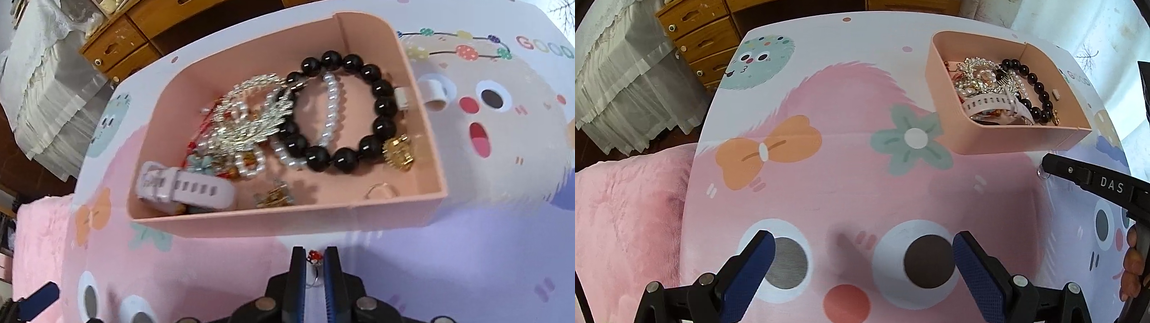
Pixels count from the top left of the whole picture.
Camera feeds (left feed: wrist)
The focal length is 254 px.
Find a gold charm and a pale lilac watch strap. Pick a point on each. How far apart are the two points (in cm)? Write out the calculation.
Gold charm: pixel (401, 152), depth ≈ 13.4 cm
Pale lilac watch strap: pixel (180, 188), depth ≈ 11.7 cm
Gap across the image ≈ 11.8 cm
Depth gap = 13.4 − 11.7 = 1.7 cm
Distance = √(gap across the image² + depth gap²) = √(11.8² + 1.7²) = 11.9 cm
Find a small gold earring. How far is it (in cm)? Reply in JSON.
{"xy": [274, 197], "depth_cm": 13.8}
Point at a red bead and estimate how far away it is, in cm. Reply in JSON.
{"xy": [314, 257], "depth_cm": 13.3}
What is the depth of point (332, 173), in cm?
14.8
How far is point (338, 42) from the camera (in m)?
0.157
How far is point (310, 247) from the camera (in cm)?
13.9
